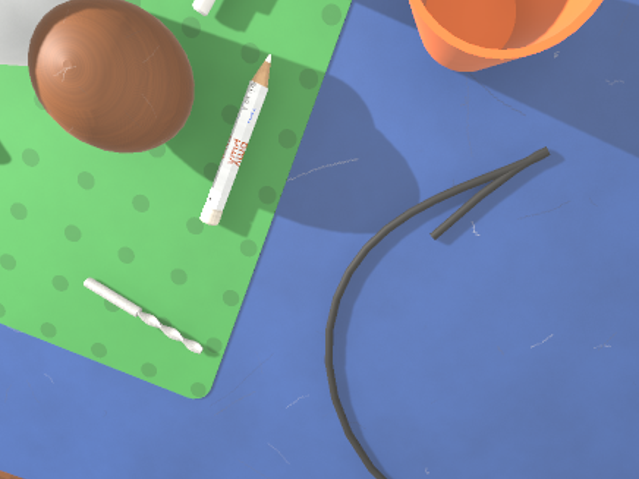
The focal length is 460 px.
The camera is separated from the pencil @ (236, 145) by 26.6 cm.
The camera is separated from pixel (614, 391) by 26.2 cm.
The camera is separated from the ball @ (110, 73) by 21.2 cm.
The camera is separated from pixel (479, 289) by 26.6 cm.
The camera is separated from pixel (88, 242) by 30.2 cm.
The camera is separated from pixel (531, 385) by 27.1 cm.
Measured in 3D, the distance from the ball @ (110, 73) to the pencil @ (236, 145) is 7.1 cm.
